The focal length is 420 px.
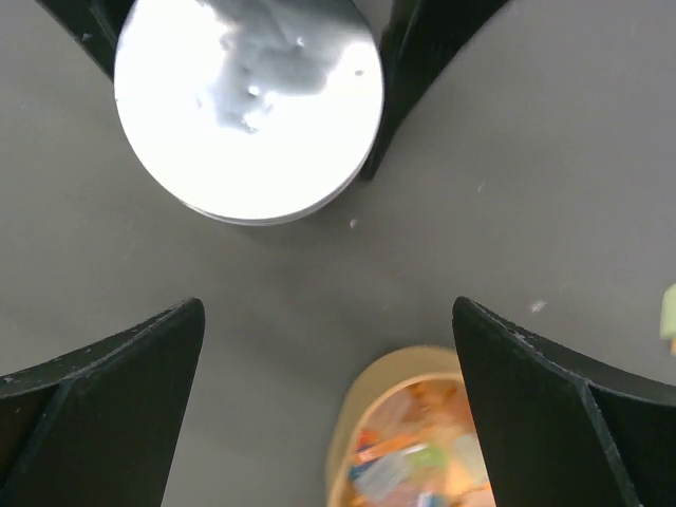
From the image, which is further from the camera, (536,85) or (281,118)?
(536,85)

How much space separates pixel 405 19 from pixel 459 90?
103 millimetres

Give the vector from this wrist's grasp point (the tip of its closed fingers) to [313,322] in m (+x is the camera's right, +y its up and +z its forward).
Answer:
(-0.009, -0.012, 0.057)

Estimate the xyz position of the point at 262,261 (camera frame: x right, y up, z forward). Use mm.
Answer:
(-36, -2, 200)

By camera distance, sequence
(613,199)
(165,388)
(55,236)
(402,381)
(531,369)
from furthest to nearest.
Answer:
(613,199) > (55,236) > (402,381) > (165,388) > (531,369)

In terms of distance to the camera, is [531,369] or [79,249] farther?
[79,249]

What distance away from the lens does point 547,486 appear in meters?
0.084

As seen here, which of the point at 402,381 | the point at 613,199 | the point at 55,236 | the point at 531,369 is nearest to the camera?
the point at 531,369

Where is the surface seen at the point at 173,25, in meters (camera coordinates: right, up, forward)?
(-0.048, 0.068, 0.120)

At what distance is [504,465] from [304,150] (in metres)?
0.104

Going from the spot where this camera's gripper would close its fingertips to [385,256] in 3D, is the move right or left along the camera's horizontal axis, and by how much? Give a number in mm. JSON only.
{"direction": "right", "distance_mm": 27}

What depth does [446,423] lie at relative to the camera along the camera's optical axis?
0.674 feet

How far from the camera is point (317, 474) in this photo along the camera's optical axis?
21.5 centimetres

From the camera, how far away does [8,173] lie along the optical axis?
186 mm

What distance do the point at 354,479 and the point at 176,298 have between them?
12.1 centimetres

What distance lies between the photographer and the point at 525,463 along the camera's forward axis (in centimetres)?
9.4

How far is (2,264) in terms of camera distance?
190mm

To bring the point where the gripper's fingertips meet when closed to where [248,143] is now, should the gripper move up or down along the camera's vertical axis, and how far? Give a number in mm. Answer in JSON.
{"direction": "up", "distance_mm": 55}

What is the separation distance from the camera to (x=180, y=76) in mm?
122

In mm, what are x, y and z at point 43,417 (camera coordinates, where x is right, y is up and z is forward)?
(-49, -27, 68)

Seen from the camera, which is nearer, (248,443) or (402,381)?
(402,381)

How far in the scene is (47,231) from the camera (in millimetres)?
191

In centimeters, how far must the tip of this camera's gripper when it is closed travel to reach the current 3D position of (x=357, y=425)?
5.3

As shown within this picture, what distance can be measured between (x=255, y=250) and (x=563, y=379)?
0.484ft

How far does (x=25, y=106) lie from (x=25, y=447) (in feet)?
0.590

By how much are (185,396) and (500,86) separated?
0.637 ft

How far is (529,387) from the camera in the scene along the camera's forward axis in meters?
0.092
